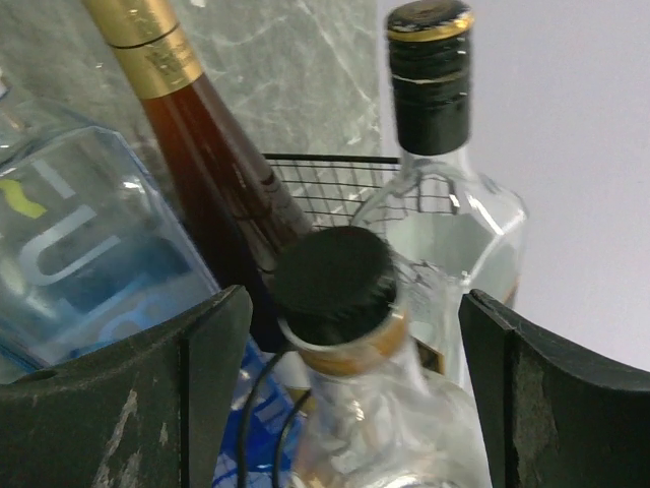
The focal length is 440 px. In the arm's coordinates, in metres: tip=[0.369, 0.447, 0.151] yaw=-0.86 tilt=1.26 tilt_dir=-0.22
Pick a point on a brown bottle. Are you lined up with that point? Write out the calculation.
Brown bottle: at (245, 219)
Spot straight below the gripper: (77, 253)
Error right in the picture ~ 0.050 m
Error up in the picture ~ 0.010 m
Picture right, in the arm's axes = (cos(yaw), sin(yaw)) = (cos(-0.86), sin(-0.86)) = (0.652, -0.758)
Picture up, in the arm's axes = (-sin(yaw), cos(yaw)) = (0.758, 0.652)
Move = error right * picture right + error up * picture up = 0.050 * (0.652, -0.758) + 0.010 * (0.758, 0.652) = (0.040, -0.031) m
New position = tip + move = (0.369, 0.447) + (0.040, -0.031) = (0.409, 0.416) m
Distance to move = sqrt(0.040**2 + (-0.031)**2) = 0.051 m
Lined up (within 0.02 m)? 0.051 >= 0.02, so no
